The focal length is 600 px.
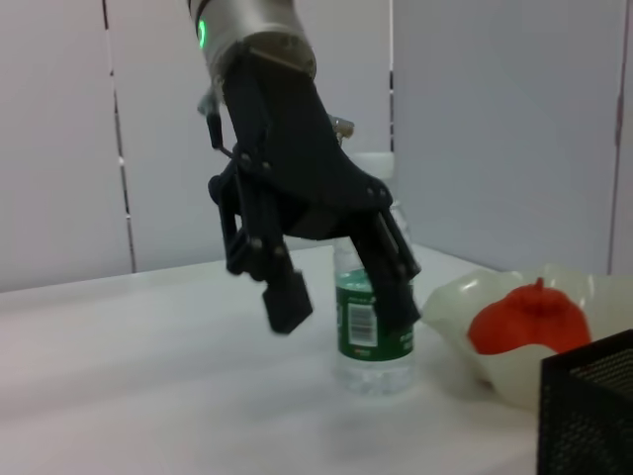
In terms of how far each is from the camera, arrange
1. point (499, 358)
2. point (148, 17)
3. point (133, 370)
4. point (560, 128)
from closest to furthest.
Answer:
point (499, 358) → point (133, 370) → point (560, 128) → point (148, 17)

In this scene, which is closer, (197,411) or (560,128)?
(197,411)

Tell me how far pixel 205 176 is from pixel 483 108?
390 millimetres

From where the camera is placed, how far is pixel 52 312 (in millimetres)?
666

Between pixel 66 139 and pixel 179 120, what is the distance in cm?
14.6

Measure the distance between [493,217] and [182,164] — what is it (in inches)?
16.80

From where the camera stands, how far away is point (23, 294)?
2.409ft

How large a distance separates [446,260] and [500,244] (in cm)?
8.8

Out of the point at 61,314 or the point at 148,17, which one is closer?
the point at 61,314

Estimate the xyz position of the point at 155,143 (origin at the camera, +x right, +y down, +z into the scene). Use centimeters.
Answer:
(-22.9, -13.0, 82.3)

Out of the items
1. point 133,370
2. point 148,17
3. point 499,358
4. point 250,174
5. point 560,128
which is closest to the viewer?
point 250,174

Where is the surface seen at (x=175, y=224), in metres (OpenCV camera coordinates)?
(-0.211, -0.021, 0.855)

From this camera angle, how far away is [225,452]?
0.382 meters

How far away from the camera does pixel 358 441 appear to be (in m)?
0.389

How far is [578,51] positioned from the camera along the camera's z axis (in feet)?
2.009

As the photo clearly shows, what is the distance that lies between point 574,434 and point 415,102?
699mm

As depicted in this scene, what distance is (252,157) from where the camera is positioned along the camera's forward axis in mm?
293

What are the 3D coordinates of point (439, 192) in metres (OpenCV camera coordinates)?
(0.165, -0.066, 0.852)

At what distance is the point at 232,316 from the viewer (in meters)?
0.633

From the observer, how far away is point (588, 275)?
537 millimetres

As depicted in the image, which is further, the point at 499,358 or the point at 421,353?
the point at 421,353

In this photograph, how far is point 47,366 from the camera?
52.4 cm
